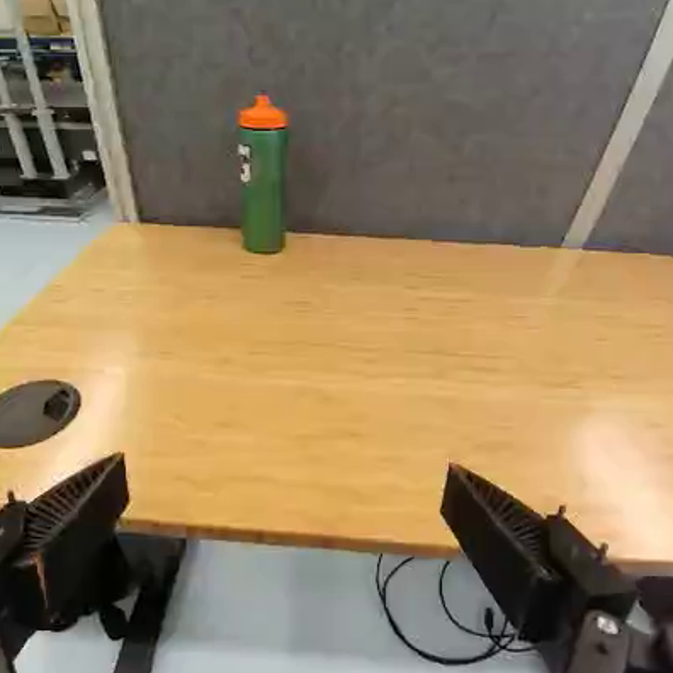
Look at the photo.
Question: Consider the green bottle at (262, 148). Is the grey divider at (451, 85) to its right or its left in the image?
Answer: right

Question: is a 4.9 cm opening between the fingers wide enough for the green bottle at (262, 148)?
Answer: no

